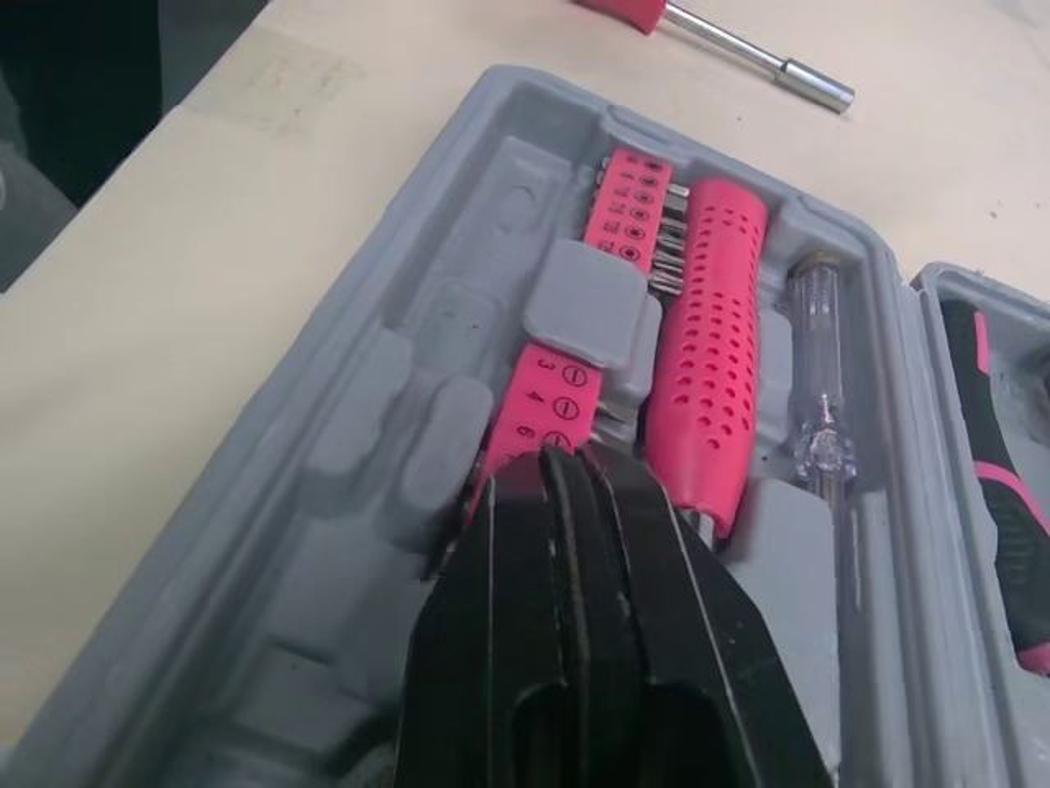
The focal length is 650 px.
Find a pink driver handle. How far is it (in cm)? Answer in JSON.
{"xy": [706, 381], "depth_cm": 12.5}
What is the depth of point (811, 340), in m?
0.15
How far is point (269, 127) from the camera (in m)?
0.16
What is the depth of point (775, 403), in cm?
14.0
